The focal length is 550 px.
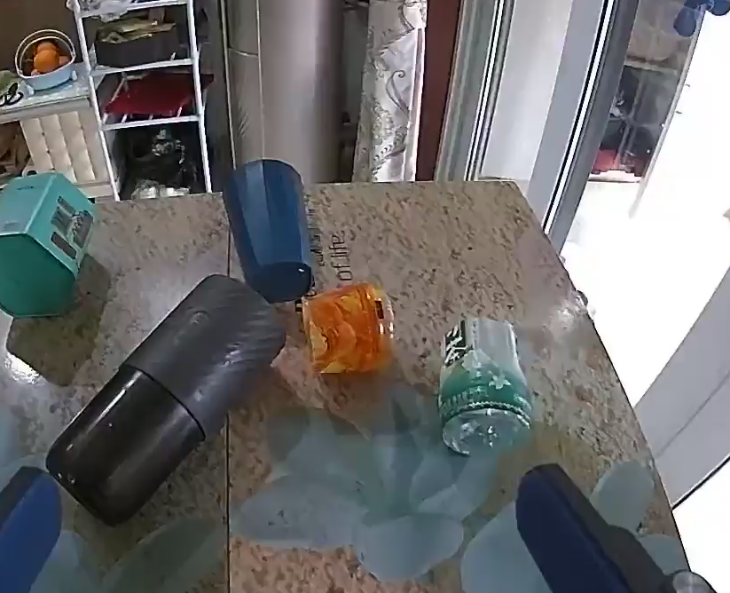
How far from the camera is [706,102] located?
1663 mm

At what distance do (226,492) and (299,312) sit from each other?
17.0 centimetres

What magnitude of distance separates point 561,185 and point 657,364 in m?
0.797

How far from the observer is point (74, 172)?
1.598m

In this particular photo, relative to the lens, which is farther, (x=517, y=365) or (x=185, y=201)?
(x=185, y=201)

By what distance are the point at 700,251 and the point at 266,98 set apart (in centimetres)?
172.6

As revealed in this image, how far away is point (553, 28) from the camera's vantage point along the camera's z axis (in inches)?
54.23

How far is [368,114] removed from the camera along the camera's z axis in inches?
58.05

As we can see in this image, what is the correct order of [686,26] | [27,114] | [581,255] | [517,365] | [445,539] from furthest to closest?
[581,255] → [27,114] → [686,26] → [517,365] → [445,539]

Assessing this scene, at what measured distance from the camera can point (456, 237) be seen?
0.547 meters

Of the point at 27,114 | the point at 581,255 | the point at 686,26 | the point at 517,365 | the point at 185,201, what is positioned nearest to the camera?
the point at 517,365

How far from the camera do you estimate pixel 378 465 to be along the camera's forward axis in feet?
1.207

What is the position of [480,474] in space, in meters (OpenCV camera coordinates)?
(0.085, 0.125, 0.370)

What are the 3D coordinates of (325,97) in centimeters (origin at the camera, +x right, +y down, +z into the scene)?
(-10.7, -58.9, 153.7)

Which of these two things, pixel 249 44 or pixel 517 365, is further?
pixel 249 44

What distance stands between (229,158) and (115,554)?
1558 mm

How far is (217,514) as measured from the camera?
330 millimetres

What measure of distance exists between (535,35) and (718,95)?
90.2 cm

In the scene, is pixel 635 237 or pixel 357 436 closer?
pixel 357 436

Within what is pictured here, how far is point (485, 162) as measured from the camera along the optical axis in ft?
5.574

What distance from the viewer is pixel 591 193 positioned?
1.848 metres

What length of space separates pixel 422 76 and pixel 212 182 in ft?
2.565

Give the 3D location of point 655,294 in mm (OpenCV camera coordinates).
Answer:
(1007, -14, 1695)
